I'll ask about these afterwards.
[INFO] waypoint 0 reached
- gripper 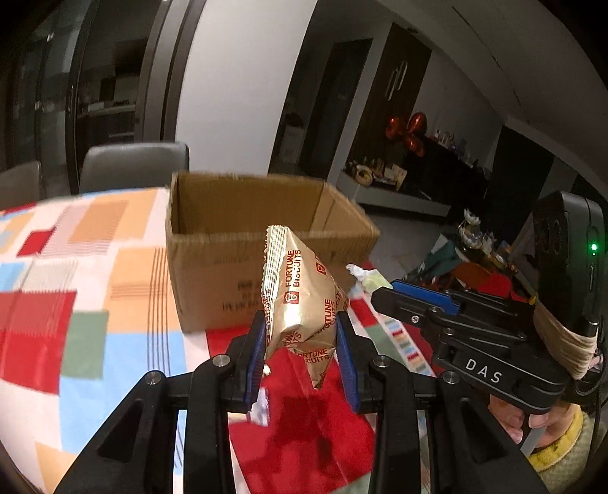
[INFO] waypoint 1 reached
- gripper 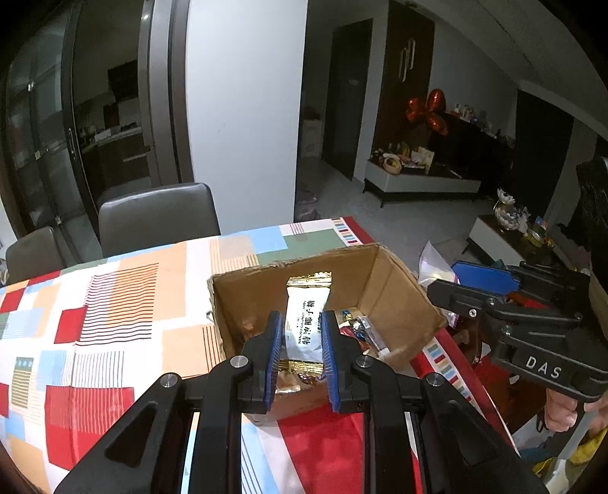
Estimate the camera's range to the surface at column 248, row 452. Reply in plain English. I'd say 0.7 ft.
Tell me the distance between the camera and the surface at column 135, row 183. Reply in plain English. 7.9 ft or so.
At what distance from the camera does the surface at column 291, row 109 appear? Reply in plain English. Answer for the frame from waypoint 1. Approximately 3.5 ft.
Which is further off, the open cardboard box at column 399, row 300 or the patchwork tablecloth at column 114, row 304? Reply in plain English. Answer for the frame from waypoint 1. That would be the patchwork tablecloth.
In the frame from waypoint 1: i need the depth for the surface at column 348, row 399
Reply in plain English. It's about 0.2 ft away.
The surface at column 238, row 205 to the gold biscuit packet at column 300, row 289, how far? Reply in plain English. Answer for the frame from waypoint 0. Roughly 0.8 ft in a straight line.
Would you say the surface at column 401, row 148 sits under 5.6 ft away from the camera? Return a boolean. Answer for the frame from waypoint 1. False
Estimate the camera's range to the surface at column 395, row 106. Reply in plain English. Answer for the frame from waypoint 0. Close to 6.6 ft.
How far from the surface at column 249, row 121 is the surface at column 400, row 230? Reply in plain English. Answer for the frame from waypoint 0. Best guess: 6.8 ft.
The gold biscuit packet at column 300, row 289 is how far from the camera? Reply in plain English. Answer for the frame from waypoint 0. About 0.3 ft from the camera.
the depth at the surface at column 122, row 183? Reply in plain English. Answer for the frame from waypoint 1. Depth: 8.0 ft.
